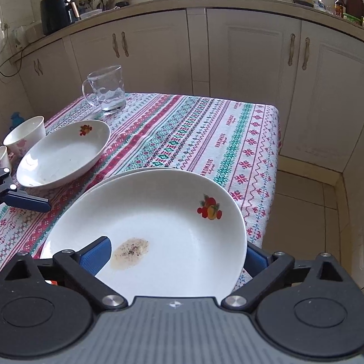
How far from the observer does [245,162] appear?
279mm

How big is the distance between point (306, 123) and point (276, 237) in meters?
0.53

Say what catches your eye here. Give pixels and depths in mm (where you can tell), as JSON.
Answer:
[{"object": "patterned tablecloth", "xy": [196, 131], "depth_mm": 348}, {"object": "glass mug", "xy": [106, 89]}]

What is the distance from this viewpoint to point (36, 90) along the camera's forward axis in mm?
1330

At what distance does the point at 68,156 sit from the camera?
0.34 metres

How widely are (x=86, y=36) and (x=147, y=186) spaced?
119.7 centimetres

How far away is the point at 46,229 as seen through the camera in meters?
0.23

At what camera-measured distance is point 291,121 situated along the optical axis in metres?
0.84

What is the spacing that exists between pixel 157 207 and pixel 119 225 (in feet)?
0.13

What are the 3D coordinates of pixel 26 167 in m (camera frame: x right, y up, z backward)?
(-0.276, 0.030, -0.294)

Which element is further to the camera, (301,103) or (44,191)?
(301,103)

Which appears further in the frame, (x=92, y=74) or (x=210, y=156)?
(x=92, y=74)

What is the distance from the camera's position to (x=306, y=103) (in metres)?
0.75

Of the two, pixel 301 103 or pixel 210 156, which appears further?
pixel 301 103

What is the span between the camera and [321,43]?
0.53 metres

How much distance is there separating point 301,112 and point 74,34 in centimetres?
128.7

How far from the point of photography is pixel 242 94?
0.87m

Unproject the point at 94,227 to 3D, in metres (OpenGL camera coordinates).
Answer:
(-0.081, -0.042, -0.180)
